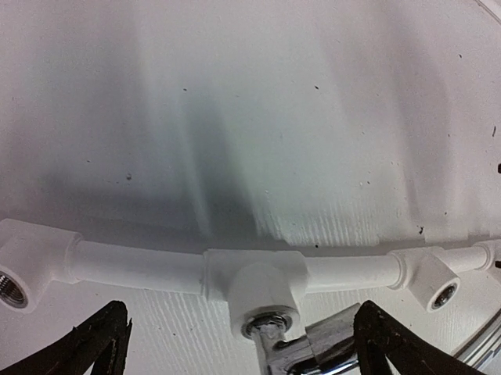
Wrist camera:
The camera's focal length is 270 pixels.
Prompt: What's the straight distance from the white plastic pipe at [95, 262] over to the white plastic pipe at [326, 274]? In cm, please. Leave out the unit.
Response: 14.9

